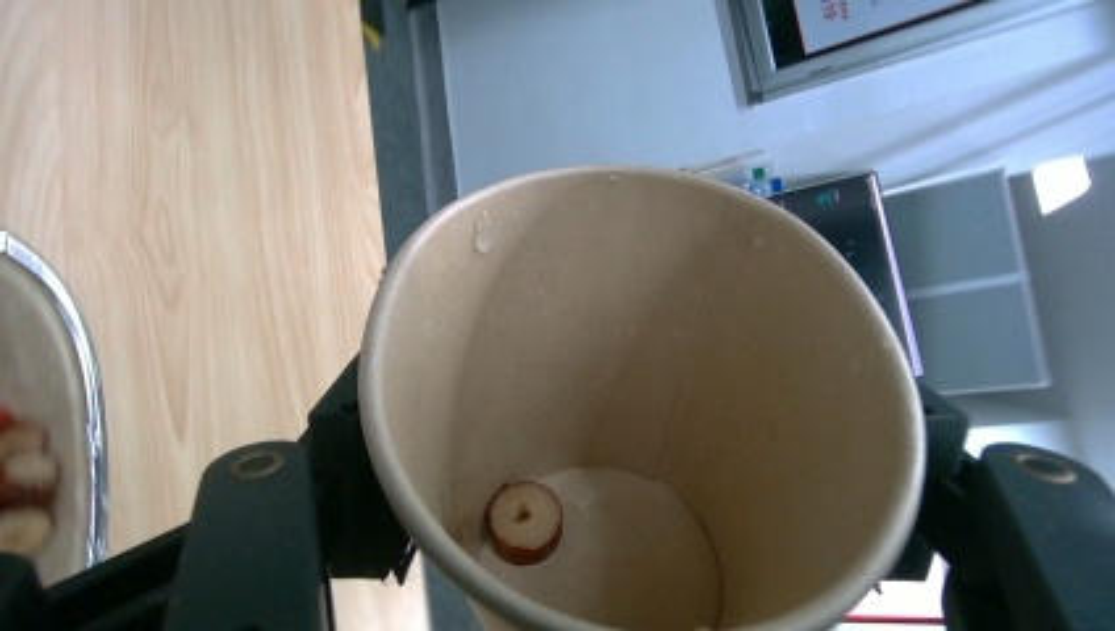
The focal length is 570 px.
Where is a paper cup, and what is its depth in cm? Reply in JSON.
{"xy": [629, 395], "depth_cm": 13.6}
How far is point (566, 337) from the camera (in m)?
0.121
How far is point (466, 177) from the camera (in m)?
1.649
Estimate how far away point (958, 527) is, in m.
0.069
